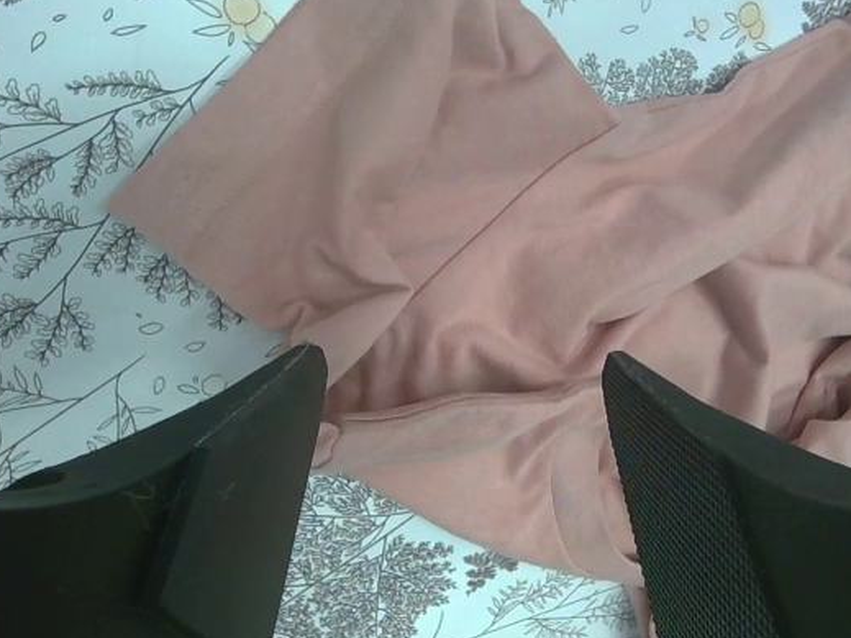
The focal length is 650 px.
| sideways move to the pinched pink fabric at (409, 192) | 1.9 cm left |
